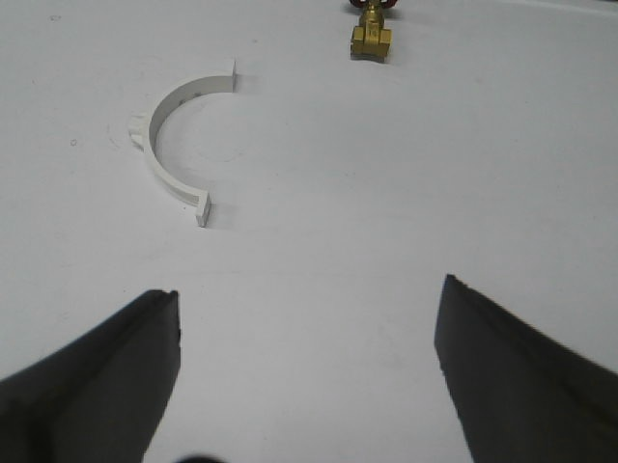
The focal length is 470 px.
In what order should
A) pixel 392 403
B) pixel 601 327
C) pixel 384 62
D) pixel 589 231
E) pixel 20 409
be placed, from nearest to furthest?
pixel 20 409 → pixel 392 403 → pixel 601 327 → pixel 589 231 → pixel 384 62

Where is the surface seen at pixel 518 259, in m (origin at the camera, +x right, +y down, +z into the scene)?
(0.161, 0.038, 0.367)

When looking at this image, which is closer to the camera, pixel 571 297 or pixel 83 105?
pixel 571 297

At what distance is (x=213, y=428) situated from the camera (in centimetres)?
30.0

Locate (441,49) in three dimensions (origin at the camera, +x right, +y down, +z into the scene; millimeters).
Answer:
(129, -157, 465)

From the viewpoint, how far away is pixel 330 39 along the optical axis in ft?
1.510

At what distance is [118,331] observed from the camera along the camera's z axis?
89mm

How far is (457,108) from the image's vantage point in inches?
17.03

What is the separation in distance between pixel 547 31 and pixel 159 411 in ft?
1.720

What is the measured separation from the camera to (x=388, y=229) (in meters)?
0.372

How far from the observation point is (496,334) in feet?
0.296

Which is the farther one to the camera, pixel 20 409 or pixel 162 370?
pixel 162 370

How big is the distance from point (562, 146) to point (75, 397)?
443 millimetres

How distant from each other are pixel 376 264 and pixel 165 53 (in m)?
0.271

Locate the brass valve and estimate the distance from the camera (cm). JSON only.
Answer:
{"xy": [369, 36], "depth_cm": 43.7}

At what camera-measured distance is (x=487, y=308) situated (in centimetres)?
10.0

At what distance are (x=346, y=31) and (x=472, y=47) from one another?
0.126 meters

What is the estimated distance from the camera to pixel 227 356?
320mm
